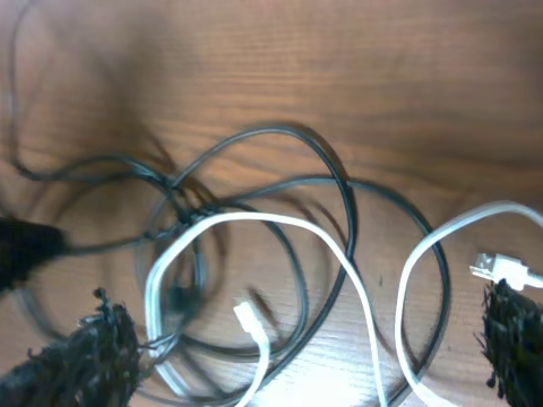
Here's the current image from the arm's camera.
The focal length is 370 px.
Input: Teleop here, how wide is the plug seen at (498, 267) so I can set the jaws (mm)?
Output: 16 mm, roughly.
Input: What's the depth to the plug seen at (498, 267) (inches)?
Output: 8.2 in.
